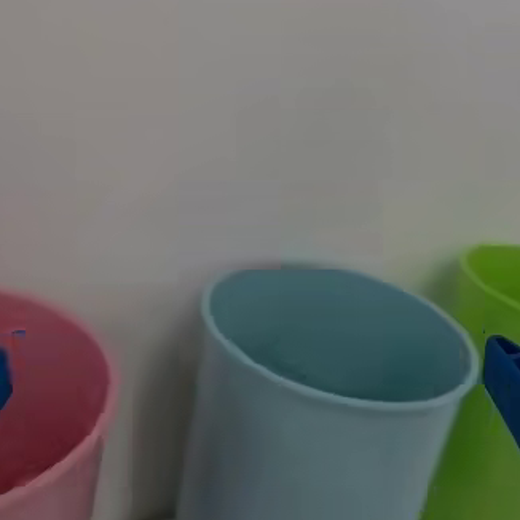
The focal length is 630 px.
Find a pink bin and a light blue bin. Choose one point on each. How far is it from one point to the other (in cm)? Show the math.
Pink bin: pixel (15, 468), depth ≈ 36.1 cm
Light blue bin: pixel (311, 437), depth ≈ 31.3 cm
Offset in the image plane ≈ 17.2 cm
Depth offset = 36.1 - 31.3 = 4.8 cm
Total distance = √(offset in the image plane² + depth offset²) = √(17.2² + 4.8²) = 17.9 cm
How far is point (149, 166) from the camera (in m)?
0.386
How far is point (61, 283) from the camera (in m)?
0.385
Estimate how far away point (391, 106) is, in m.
0.461
